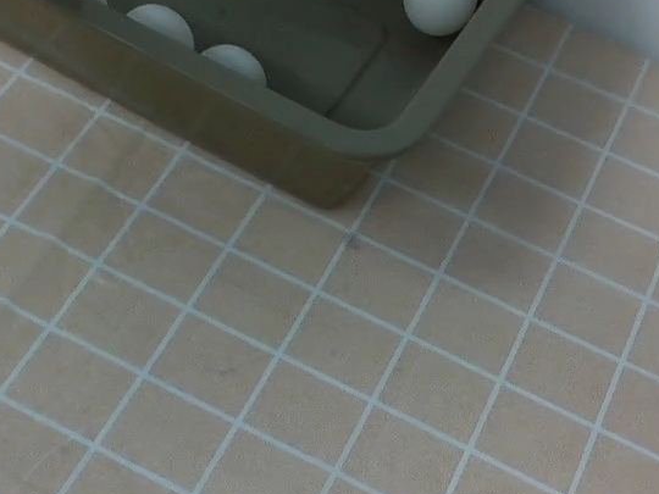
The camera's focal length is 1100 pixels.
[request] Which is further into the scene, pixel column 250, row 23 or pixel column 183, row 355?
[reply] Pixel column 250, row 23 is the more distant one.
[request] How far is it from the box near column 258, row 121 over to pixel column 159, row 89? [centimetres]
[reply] 5.7 centimeters
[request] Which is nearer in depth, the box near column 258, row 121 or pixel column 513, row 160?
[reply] Going with the box near column 258, row 121.
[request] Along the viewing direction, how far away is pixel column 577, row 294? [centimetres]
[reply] I'd say 54.0 centimeters.
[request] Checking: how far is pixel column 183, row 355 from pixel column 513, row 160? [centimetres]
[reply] The distance is about 20.6 centimeters.
